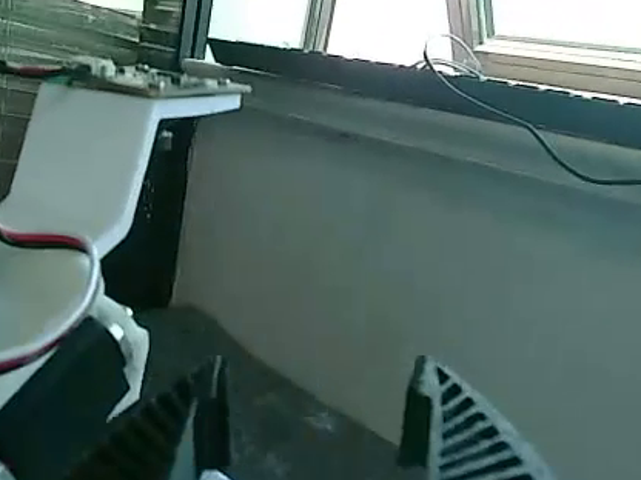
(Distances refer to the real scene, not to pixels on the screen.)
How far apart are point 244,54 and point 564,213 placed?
31.0 cm

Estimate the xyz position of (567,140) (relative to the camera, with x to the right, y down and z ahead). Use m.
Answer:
(0.147, -0.059, 0.422)

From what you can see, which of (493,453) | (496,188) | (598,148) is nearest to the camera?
(493,453)

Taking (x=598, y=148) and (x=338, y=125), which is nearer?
(x=598, y=148)

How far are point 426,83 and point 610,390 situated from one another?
23.6cm

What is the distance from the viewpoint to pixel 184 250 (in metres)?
0.79

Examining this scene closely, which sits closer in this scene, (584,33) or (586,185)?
(586,185)

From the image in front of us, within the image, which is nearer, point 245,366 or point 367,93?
point 367,93

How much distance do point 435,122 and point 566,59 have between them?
508 millimetres

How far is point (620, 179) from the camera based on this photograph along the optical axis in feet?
1.32

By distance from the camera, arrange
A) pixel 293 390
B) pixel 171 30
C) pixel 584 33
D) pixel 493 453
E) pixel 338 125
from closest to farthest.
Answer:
pixel 493 453 < pixel 338 125 < pixel 293 390 < pixel 171 30 < pixel 584 33

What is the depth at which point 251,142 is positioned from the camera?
2.254 ft

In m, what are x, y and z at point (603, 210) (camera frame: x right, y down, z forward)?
(0.176, -0.019, 0.445)

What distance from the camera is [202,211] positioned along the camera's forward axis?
0.76m

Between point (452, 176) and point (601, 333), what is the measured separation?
0.15 metres

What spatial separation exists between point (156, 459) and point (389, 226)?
0.48m

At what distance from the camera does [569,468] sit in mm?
480

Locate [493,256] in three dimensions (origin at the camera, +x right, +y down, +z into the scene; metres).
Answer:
(0.124, 0.012, 0.505)

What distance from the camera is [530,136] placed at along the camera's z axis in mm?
437

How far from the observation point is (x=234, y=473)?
49.4 centimetres

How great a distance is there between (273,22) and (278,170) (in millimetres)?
241

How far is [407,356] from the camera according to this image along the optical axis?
570 millimetres

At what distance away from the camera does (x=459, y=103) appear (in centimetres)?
47.2
